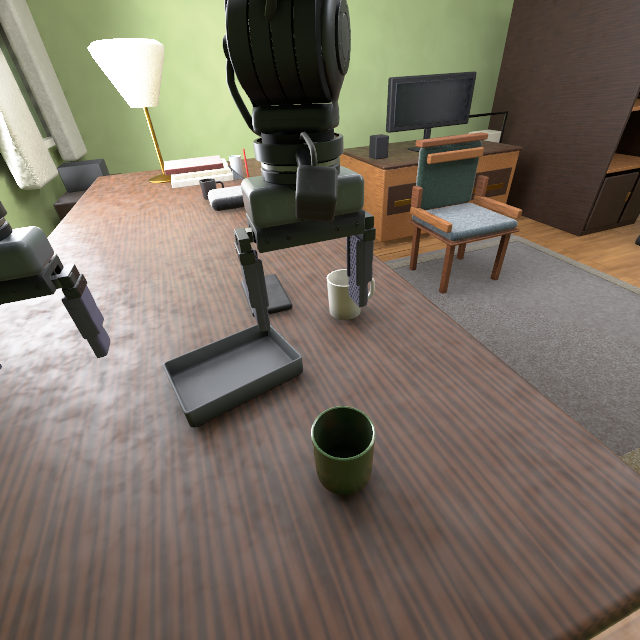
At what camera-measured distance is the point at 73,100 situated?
287.9 cm

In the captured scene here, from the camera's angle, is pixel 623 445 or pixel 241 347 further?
pixel 623 445

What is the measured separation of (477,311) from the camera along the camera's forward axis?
2.265 metres

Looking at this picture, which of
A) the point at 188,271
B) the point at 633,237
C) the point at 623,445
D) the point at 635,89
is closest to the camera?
the point at 188,271

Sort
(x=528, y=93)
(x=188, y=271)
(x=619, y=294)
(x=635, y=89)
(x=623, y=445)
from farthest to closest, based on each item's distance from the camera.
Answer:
1. (x=528, y=93)
2. (x=635, y=89)
3. (x=619, y=294)
4. (x=623, y=445)
5. (x=188, y=271)

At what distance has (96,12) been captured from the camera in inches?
104.57

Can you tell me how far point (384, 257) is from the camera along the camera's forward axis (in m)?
3.046

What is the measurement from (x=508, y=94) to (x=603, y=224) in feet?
5.337

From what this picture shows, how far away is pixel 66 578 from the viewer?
0.397 meters

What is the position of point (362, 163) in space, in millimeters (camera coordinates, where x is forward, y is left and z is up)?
(3144, -392, 1443)

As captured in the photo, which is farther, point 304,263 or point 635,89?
point 635,89

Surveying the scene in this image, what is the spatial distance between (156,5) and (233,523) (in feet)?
12.532

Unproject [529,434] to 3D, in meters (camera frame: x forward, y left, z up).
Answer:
(0.518, -0.318, -0.174)

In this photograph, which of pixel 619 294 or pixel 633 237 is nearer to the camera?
pixel 619 294

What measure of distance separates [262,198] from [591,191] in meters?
3.789

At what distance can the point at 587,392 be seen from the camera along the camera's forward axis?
65.48 inches

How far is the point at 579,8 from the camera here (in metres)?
2.745

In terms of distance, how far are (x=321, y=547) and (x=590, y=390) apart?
6.012ft

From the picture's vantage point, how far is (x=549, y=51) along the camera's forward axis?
3036 millimetres

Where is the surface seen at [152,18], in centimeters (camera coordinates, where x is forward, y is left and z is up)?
(277.7, 136.4, 245.6)

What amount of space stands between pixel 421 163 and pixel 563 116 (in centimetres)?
180.3

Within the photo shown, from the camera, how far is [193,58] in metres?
2.995

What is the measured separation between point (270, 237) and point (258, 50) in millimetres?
118
